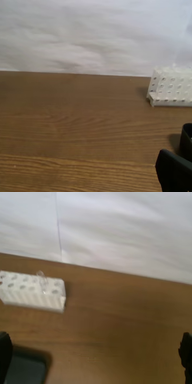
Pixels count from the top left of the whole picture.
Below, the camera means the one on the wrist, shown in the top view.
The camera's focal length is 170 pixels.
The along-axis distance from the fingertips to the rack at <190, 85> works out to 33.2 cm.
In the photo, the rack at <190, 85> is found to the right of the gripper.
